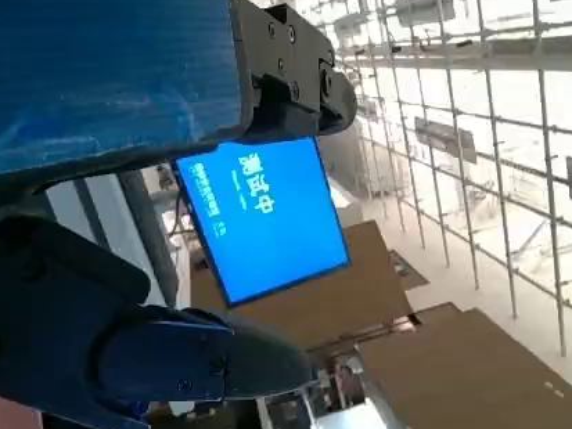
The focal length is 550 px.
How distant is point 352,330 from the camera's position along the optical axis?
4.009m

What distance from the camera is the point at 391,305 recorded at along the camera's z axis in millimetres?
4136

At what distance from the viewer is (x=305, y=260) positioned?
137.2cm

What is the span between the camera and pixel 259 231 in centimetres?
132.3

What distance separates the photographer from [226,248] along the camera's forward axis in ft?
4.313

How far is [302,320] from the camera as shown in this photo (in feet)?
13.134

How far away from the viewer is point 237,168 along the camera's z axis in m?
1.270

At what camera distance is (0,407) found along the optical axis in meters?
0.315

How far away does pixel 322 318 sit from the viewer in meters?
4.018
